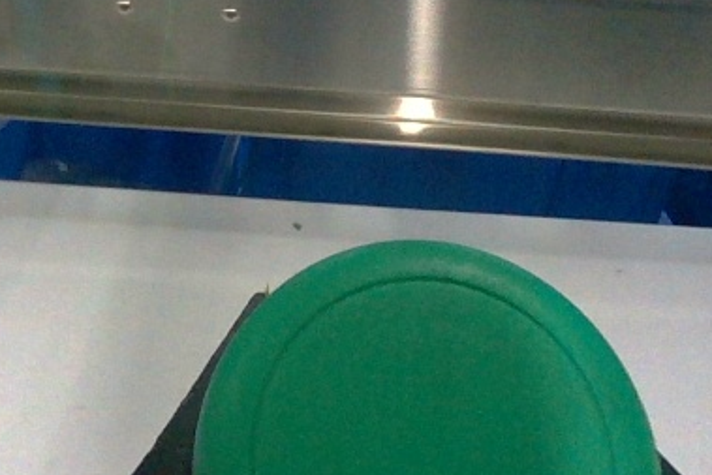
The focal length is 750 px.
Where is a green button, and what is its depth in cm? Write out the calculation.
Location: (429, 429)
Endpoints: (200, 413), (645, 413)
Size in the image = 645 − 200 = 445 px
Real size ≈ 4.0 cm
Depth = focal length × real size ÷ size in the image = 750 × 4.0 ÷ 445 = 6.7 cm
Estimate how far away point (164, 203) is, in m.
0.49
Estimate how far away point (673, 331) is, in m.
0.43
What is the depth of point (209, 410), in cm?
6.7
